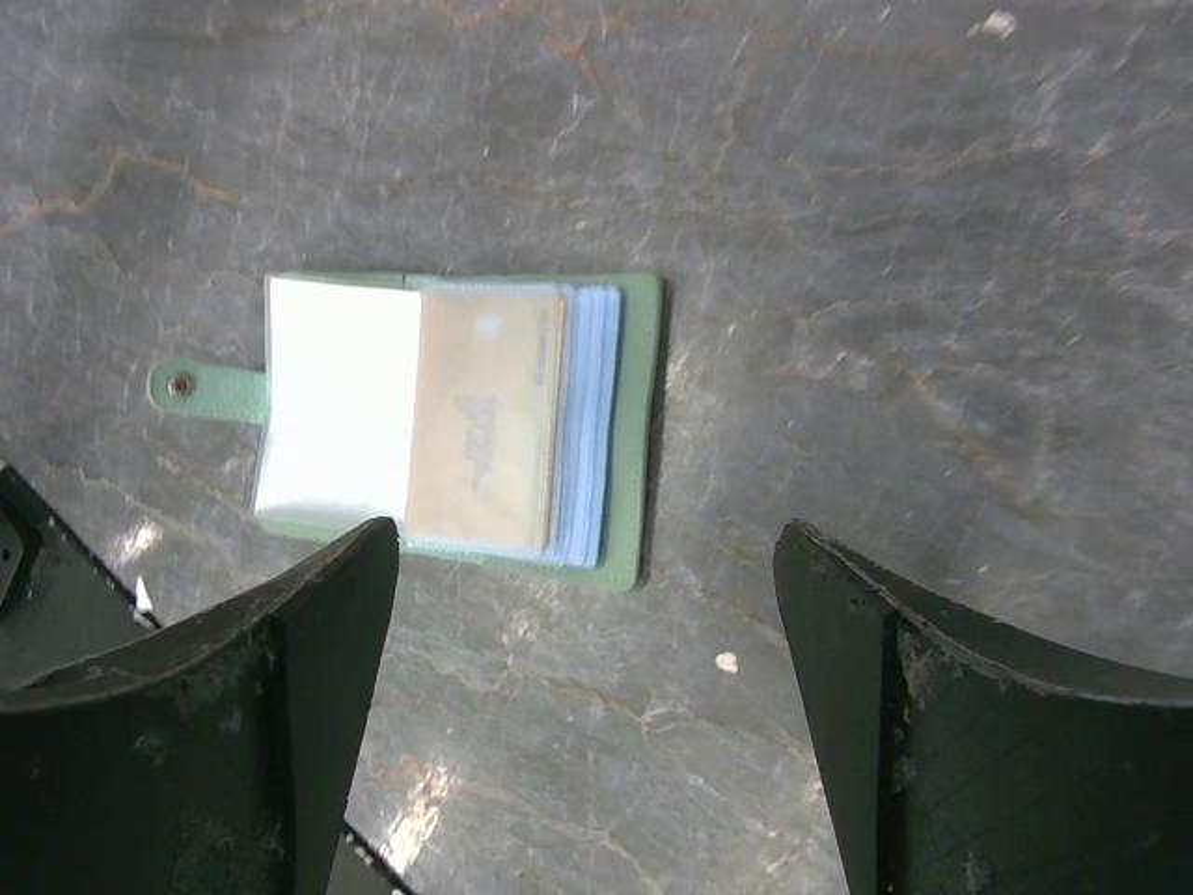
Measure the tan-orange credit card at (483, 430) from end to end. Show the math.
Physical size ≈ 8.7 cm
Edges: (475, 542), (494, 290)
Size in the image = √((494 - 475)² + (542 - 290)²) = 253 px
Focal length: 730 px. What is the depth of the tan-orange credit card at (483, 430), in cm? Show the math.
Depth = focal length × physical size / size in the image = 730 × 8.7 / 253 = 25.1 cm
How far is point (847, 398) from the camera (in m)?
0.219
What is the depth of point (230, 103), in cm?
31.9
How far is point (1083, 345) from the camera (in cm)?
19.5
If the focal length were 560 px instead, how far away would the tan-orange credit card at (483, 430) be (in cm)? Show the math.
Depth = focal length × physical size / size in the image = 560 × 8.7 / 253 = 19.3 cm
